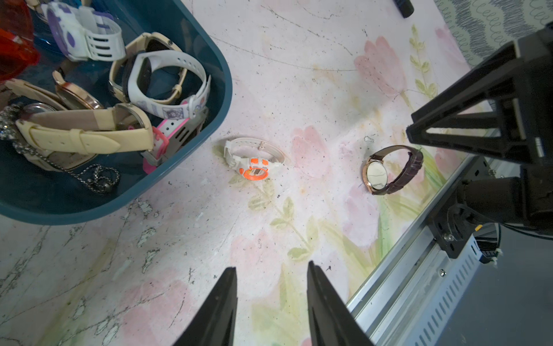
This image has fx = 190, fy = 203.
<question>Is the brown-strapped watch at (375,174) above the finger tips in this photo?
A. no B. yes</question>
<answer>B. yes</answer>
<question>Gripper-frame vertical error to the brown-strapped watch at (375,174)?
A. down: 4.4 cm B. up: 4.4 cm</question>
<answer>A. down: 4.4 cm</answer>
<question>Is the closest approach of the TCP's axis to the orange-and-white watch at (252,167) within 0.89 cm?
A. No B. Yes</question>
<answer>A. No</answer>
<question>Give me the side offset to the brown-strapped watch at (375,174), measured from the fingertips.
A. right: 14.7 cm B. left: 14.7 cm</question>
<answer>A. right: 14.7 cm</answer>
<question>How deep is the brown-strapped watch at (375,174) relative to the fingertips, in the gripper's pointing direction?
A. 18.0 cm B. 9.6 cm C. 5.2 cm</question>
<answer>A. 18.0 cm</answer>
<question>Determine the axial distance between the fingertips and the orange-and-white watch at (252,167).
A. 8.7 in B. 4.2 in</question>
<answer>B. 4.2 in</answer>
